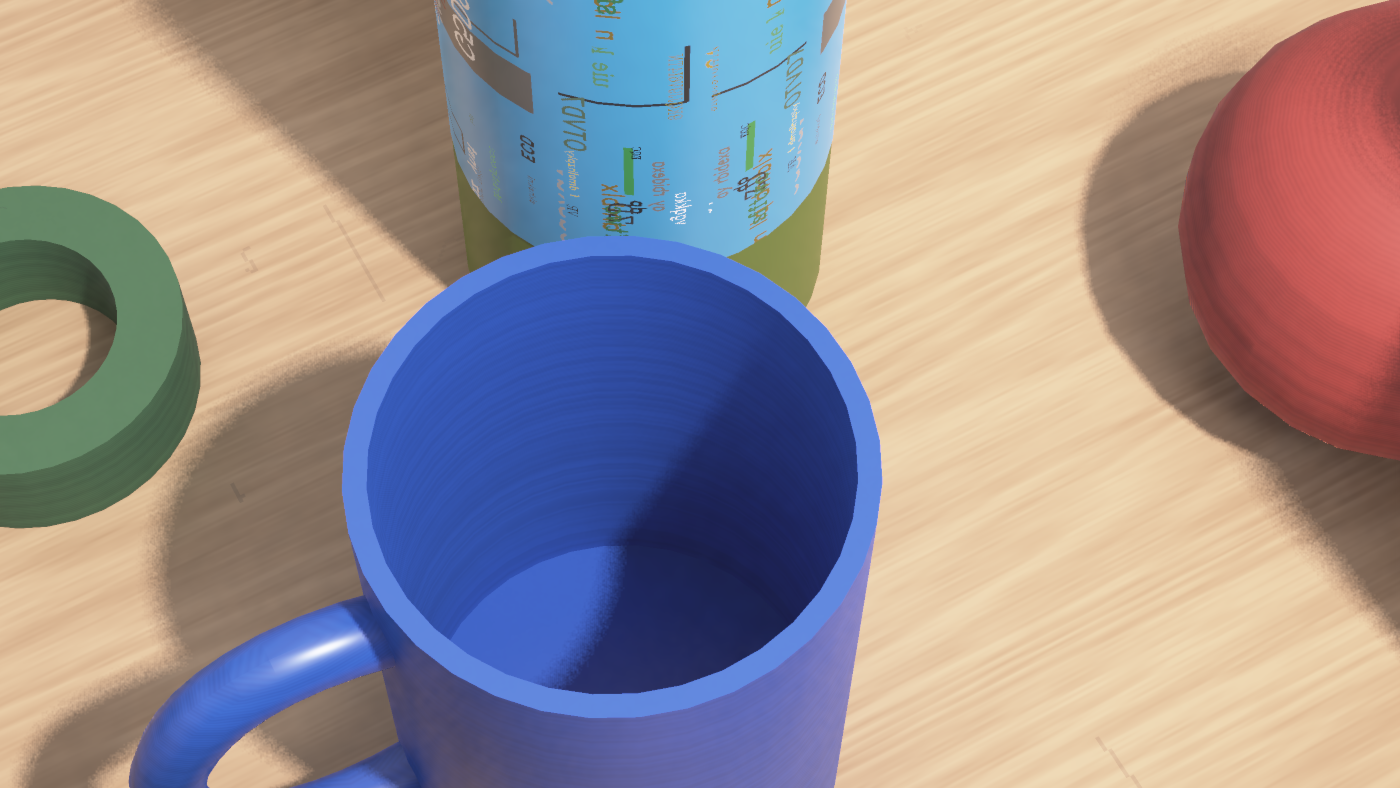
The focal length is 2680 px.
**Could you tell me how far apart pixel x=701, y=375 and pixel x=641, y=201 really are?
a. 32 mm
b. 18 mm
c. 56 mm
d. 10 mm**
a

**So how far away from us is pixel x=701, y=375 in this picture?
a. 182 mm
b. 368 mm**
b

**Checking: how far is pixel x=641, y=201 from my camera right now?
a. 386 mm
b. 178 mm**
a

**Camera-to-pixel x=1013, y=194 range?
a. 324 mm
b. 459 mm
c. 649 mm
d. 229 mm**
b

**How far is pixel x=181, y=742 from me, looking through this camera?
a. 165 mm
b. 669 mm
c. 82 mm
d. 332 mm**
d

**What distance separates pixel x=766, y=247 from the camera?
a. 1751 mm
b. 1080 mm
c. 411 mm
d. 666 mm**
c

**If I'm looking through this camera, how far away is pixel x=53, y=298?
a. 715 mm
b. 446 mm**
b

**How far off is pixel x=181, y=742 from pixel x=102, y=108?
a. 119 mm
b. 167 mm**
b

